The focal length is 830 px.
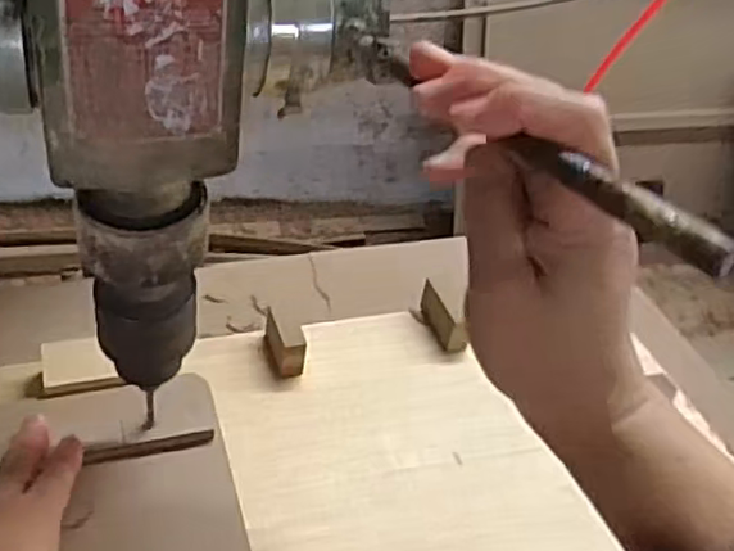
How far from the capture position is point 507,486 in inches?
20.39

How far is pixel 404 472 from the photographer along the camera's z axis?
523 millimetres

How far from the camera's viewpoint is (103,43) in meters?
0.278

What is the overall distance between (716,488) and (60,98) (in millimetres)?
267

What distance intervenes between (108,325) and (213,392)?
13.0 cm

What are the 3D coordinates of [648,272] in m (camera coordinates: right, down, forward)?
(0.445, -0.009, 1.413)

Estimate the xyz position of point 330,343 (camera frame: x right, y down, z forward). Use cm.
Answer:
(-2.7, 4.7, 58.5)

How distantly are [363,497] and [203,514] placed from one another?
9.8cm

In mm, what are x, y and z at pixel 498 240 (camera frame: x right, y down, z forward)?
(46, -13, 304)

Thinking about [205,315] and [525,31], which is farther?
[525,31]

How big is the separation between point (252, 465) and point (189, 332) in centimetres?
10.6

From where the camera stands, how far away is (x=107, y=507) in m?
0.445

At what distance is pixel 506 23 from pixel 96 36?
960 millimetres

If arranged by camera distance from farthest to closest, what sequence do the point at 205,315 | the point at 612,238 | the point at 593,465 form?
1. the point at 205,315
2. the point at 593,465
3. the point at 612,238

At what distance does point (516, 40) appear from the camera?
115.6 cm

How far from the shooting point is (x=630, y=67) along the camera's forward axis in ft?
4.902

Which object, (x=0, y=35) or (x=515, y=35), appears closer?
(x=0, y=35)

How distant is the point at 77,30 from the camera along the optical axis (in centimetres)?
27.2

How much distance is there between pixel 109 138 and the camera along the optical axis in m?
0.304

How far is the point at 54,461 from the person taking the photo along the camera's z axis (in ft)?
1.430

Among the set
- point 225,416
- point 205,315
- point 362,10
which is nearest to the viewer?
point 362,10

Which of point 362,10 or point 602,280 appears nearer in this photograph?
point 602,280

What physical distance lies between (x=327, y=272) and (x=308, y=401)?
13.1 centimetres
